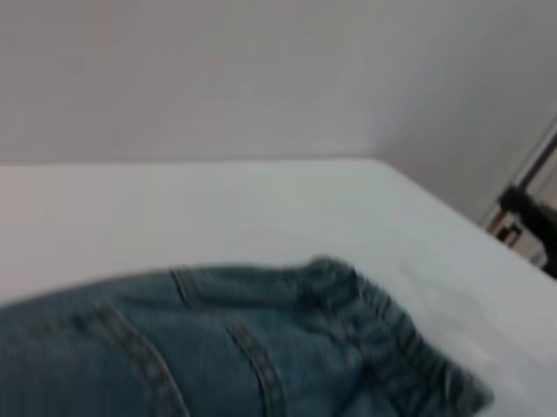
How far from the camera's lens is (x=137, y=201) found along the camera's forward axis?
43.8cm

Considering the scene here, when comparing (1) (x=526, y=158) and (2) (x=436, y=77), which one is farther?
(1) (x=526, y=158)

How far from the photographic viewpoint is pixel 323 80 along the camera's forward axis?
1.851 ft

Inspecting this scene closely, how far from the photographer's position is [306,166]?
25.14 inches

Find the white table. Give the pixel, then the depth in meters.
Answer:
(218, 209), 0.474 meters

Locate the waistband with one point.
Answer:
[392, 339]

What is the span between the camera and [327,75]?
56.3cm

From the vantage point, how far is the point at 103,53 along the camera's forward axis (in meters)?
0.397

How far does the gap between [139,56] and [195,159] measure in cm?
13.2

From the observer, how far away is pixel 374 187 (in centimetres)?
66.5

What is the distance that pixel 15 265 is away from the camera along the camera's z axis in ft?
1.067

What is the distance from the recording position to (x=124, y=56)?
0.409 meters

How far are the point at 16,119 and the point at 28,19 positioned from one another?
75mm

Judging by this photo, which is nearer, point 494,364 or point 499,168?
point 494,364

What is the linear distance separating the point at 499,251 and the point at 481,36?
28.7 centimetres

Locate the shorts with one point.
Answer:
[174, 348]

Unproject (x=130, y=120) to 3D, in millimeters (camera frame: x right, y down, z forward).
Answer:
(-120, -77, 449)

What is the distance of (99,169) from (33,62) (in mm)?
110

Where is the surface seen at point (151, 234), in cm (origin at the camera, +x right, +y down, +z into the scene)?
(-9.2, 1.8, 40.3)
